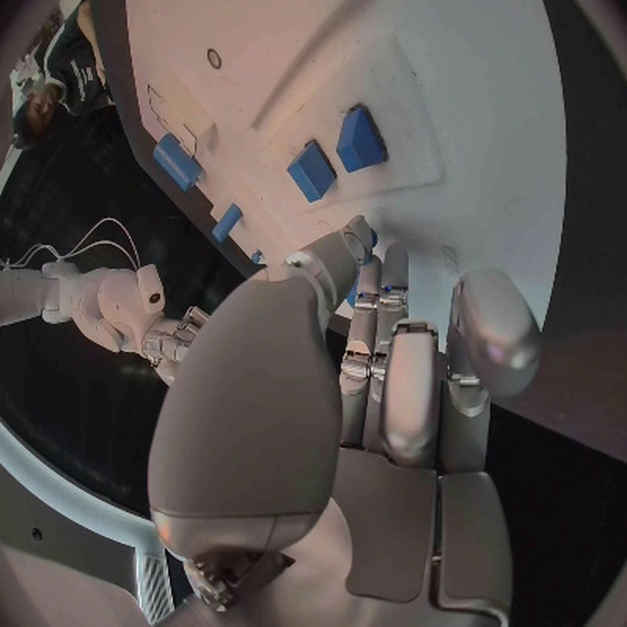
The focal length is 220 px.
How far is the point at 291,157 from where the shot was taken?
0.429 ft

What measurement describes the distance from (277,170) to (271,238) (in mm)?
106

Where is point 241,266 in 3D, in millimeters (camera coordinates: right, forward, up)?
(-244, 694, 128)

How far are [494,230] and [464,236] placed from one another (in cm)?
1.8

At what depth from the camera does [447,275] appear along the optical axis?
0.13 meters

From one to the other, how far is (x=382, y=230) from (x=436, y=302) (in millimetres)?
68

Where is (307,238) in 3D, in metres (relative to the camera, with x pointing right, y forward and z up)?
(-0.007, 0.216, 0.063)

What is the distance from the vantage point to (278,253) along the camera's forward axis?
279 mm

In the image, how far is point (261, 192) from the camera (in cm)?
19.9

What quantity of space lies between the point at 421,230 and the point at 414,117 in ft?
0.20

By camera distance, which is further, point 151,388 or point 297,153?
point 151,388

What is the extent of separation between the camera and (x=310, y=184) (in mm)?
113

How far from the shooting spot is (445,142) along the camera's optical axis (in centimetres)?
7.0

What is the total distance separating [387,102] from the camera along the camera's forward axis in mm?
70

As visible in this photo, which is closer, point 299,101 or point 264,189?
point 299,101

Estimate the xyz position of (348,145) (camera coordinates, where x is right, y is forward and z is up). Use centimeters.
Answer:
(1.4, 7.9, 5.6)

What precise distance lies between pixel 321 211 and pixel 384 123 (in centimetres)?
9.4

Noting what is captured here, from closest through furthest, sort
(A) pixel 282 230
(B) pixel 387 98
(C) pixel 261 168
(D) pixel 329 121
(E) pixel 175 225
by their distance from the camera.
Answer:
(B) pixel 387 98, (D) pixel 329 121, (C) pixel 261 168, (A) pixel 282 230, (E) pixel 175 225

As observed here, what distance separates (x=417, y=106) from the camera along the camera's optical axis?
64mm

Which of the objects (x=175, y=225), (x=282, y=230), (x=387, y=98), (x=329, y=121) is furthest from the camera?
(x=175, y=225)

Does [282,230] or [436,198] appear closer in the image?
[436,198]

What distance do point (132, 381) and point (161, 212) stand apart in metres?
0.69

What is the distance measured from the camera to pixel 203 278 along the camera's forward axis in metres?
1.01
